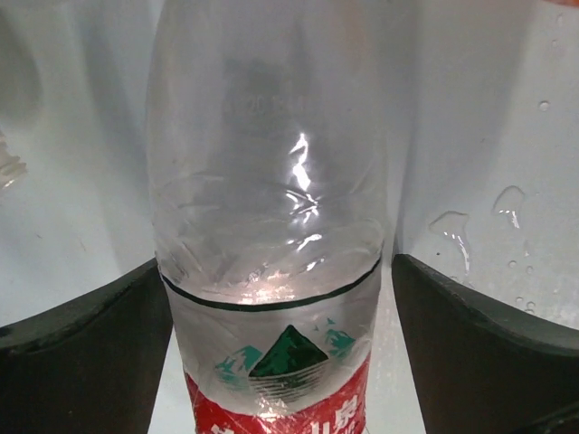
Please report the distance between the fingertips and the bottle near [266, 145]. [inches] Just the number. 1.9
